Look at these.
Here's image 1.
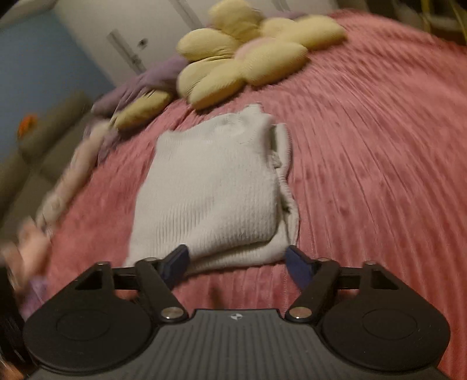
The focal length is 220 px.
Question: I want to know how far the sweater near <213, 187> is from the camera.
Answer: 21.2 cm from the camera.

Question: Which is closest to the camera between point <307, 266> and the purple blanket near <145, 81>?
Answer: Point <307, 266> is closer.

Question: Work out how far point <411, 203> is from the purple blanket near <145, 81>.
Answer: Looks like 99.4 cm.

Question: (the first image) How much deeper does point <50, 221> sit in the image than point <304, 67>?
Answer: 29.3 cm behind.

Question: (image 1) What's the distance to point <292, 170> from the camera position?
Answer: 22.8 cm, roughly.

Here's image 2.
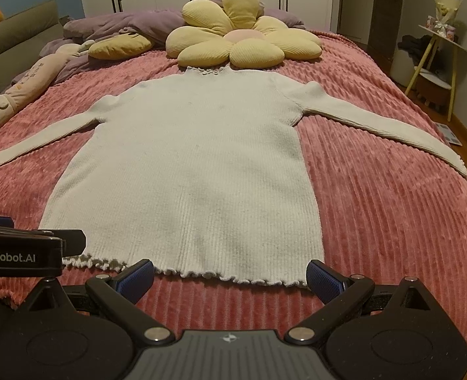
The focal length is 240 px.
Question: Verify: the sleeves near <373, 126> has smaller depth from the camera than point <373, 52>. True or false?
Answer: true

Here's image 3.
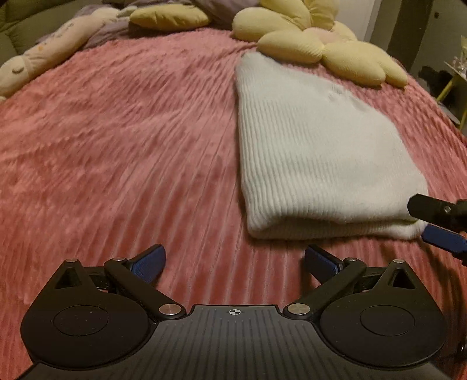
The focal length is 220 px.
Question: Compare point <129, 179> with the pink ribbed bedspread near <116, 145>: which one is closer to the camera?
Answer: point <129, 179>

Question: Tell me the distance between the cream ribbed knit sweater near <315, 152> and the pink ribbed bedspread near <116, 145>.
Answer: Around 21.0 cm, point to point.

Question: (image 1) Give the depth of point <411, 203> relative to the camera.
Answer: The camera is 12.6 cm from point <411, 203>.

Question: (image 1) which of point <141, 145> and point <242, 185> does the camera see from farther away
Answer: Probably point <141, 145>.

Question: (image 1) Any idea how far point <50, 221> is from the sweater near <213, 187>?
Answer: Looks like 89.6 cm.

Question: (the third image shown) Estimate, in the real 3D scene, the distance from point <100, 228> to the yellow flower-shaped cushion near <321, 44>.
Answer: Somewhere around 58.3 cm.

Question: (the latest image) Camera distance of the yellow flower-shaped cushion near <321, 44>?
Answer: Around 42.1 cm.

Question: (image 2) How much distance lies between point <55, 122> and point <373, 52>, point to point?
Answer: Approximately 383.7 cm.

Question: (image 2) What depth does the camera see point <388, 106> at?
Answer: Depth: 46.0 cm.

